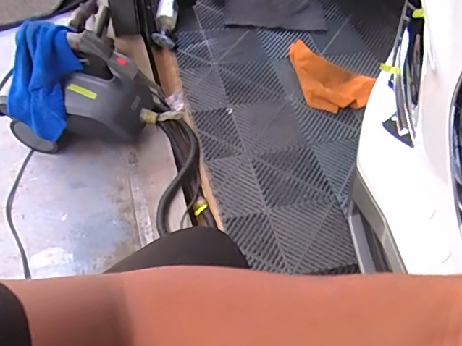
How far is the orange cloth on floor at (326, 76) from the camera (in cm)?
146.0
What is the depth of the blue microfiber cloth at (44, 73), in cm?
111.8
